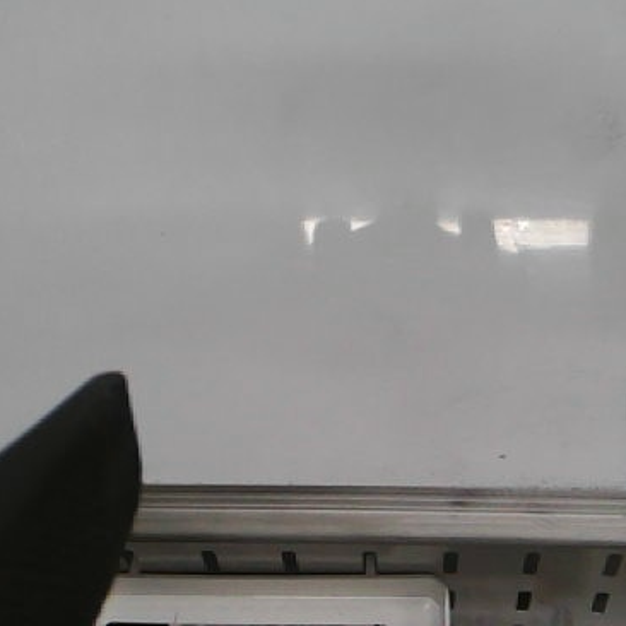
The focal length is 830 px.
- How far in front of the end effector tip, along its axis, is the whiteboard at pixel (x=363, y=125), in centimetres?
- 19.3 centimeters
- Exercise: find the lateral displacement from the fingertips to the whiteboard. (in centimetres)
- 0.6 centimeters left
